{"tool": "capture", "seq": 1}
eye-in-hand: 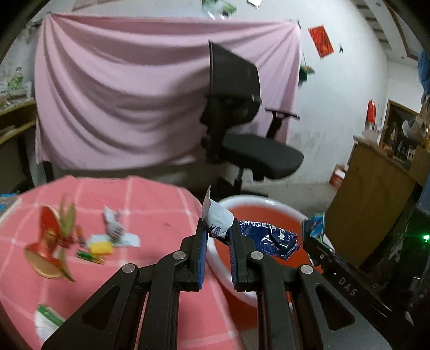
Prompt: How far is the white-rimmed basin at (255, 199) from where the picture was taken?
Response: 38.1 centimeters

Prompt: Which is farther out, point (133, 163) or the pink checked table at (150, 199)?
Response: point (133, 163)

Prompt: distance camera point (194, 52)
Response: 73.6 centimeters

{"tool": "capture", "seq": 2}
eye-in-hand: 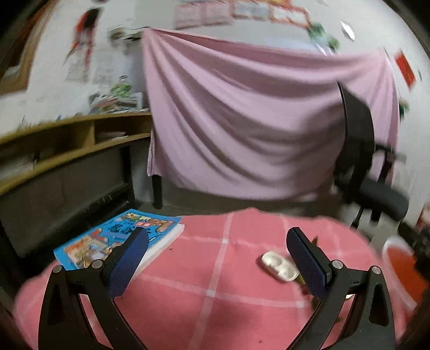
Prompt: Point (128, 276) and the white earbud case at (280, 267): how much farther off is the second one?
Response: 10.8 centimeters

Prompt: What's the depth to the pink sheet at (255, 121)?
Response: 84.1 centimeters

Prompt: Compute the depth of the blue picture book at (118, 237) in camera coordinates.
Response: 21.4 centimeters

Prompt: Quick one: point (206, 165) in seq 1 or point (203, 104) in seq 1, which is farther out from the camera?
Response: point (206, 165) in seq 1

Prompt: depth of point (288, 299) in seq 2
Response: 13.9 centimeters

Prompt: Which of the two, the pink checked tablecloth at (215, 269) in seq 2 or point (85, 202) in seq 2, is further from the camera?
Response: point (85, 202) in seq 2

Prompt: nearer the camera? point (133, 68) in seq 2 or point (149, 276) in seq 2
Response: point (149, 276) in seq 2

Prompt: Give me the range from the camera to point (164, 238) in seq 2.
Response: 22.5 centimeters

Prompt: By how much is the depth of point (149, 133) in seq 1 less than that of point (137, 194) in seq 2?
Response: 37.9 centimeters

